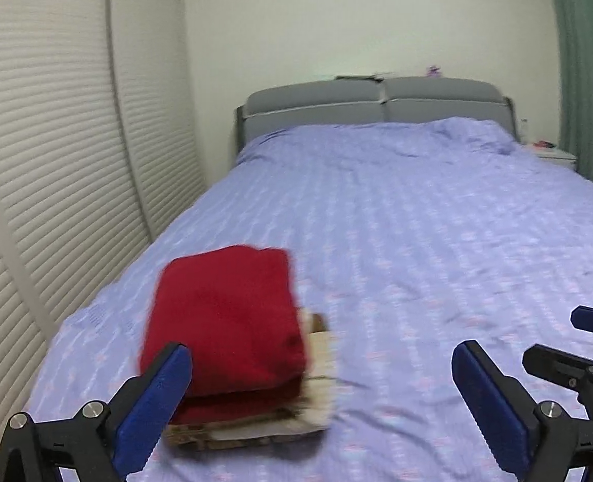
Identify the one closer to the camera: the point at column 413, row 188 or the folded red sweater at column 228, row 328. The folded red sweater at column 228, row 328.
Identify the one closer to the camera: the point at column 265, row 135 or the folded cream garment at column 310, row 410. The folded cream garment at column 310, row 410.
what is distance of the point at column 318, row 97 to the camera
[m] 1.842 meters.
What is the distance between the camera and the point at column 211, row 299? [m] 0.298 meters.
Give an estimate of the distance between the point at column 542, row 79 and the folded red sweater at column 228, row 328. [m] 2.738 meters.
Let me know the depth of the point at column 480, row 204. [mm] 739 millimeters.
